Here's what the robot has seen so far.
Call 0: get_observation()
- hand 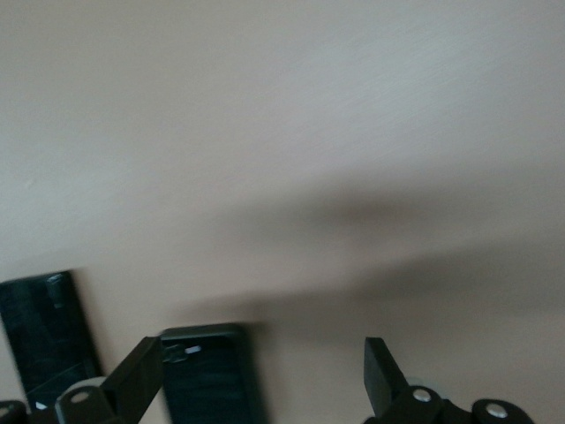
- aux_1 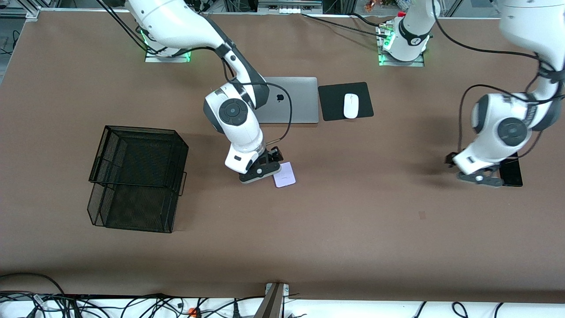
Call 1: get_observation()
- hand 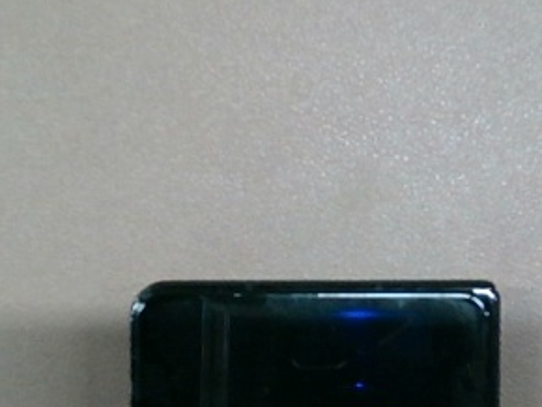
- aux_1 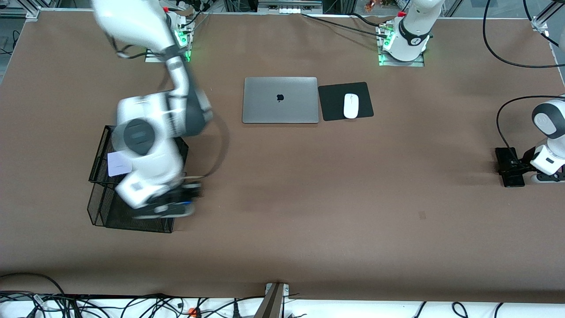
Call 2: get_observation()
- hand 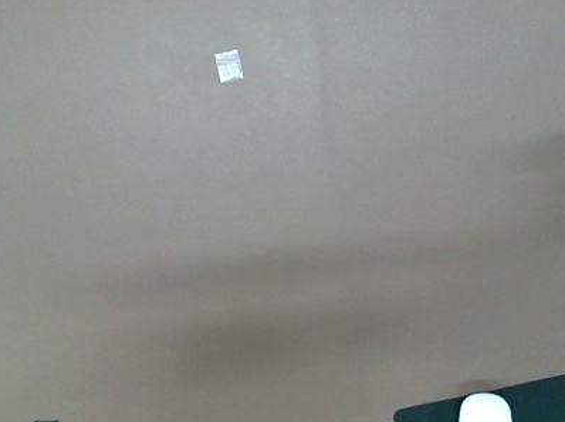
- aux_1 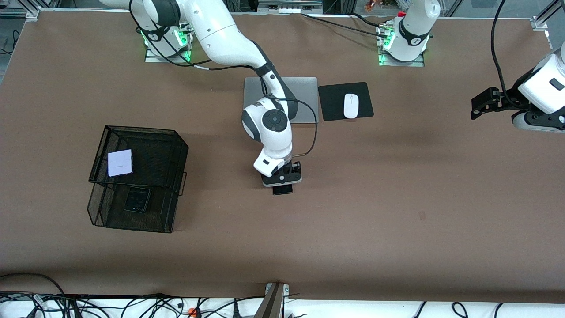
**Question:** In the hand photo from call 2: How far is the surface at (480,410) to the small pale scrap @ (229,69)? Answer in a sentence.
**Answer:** As the crow flies, the surface at (480,410) to the small pale scrap @ (229,69) is 46.2cm.

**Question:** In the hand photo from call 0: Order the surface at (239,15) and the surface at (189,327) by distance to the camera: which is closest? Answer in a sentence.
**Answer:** The nearer to the camera, of the surface at (239,15) and the surface at (189,327), is the surface at (239,15).

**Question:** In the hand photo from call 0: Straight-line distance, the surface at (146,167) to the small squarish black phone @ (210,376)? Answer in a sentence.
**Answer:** The straight-line distance between the surface at (146,167) and the small squarish black phone @ (210,376) is 14.6cm.

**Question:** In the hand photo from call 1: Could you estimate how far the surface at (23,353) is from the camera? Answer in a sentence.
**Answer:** The surface at (23,353) sits 15.2cm from the camera.

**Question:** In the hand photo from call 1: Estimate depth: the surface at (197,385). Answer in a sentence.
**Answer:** The surface at (197,385) is at a depth of 13.3cm.

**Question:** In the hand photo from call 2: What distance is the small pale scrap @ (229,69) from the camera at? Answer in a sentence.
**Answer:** Measured from the camera, the small pale scrap @ (229,69) is 56.8cm away.

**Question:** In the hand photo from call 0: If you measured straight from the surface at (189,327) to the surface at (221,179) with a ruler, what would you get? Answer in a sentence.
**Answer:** The surface at (189,327) and the surface at (221,179) sit about 10.8cm from each other.

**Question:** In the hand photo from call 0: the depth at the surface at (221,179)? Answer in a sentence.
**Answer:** The range from the camera to the surface at (221,179) is 21.2cm.

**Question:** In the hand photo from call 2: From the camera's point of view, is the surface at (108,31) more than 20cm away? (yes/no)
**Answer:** yes

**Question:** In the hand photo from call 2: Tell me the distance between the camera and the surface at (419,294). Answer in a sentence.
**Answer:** The surface at (419,294) appears at a camera distance of 60.6cm.

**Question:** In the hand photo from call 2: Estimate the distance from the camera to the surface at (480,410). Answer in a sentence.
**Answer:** The range from the camera to the surface at (480,410) is 61.1cm.

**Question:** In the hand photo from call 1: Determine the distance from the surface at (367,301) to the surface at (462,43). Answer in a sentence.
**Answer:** The real-world distance between the surface at (367,301) and the surface at (462,43) is approximately 5.6cm.

